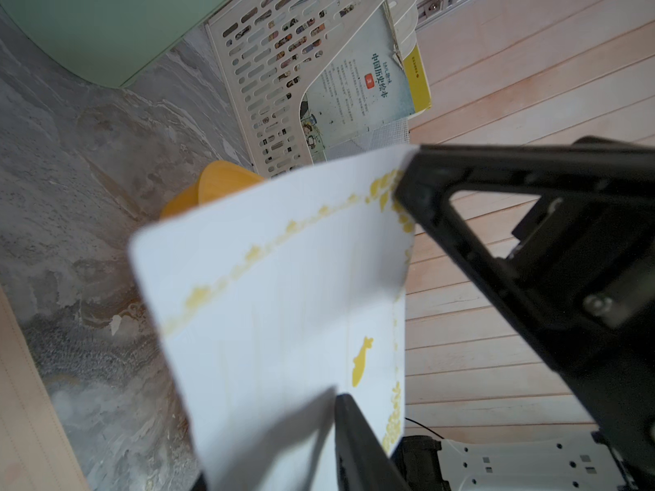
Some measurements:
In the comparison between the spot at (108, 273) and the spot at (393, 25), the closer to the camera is the spot at (108, 273).
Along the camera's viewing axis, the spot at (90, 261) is 16.4 cm out.
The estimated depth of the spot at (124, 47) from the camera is 17.7 cm.
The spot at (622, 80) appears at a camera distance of 59.2 cm.
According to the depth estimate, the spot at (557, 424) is 69.9 cm from the camera.
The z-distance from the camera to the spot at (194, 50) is 32.9 cm.
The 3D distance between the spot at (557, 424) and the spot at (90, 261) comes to 95.3 cm.
